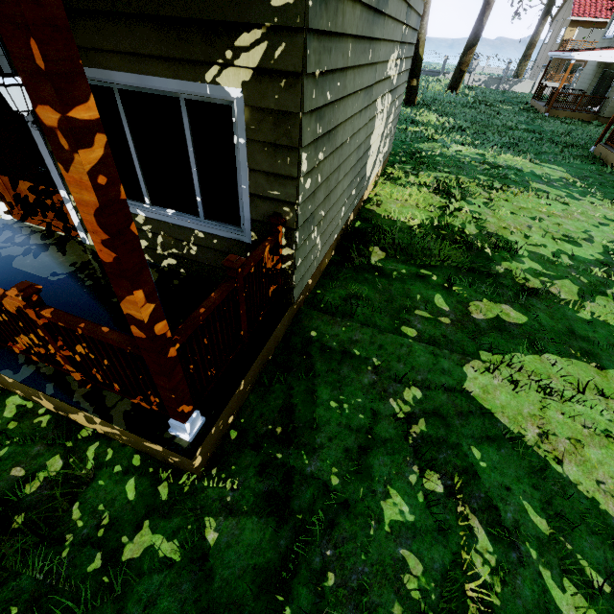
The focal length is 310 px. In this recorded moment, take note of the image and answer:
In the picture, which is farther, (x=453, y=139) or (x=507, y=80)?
(x=507, y=80)

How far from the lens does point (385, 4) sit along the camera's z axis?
3.88m

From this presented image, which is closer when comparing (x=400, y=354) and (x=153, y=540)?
(x=153, y=540)

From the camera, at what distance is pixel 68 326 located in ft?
6.77

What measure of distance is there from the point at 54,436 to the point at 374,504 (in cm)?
288

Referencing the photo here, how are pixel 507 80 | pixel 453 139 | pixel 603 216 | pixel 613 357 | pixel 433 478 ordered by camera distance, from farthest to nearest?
pixel 507 80 → pixel 453 139 → pixel 603 216 → pixel 613 357 → pixel 433 478

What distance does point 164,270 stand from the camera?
13.4 ft

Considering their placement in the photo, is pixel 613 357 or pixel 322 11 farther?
pixel 613 357

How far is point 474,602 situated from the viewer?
212 centimetres

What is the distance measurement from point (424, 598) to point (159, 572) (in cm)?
182

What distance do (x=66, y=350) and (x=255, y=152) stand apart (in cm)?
227

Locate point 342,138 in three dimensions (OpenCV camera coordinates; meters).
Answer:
(0.44, -2.06, 3.76)

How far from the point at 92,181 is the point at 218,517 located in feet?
8.05

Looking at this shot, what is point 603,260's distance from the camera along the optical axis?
5.91 meters

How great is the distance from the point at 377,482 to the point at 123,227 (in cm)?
268

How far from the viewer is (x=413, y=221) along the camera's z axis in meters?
6.54

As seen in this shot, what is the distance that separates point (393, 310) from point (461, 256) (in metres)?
2.23

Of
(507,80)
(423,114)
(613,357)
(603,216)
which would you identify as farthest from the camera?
(507,80)

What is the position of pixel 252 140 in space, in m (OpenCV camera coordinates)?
(-0.48, -1.47, 2.70)

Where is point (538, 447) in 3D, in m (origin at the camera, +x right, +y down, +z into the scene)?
(2.24, 1.36, 2.97)

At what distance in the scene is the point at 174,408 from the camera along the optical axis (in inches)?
86.7

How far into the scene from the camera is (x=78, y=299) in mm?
3541

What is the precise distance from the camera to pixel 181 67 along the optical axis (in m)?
2.54
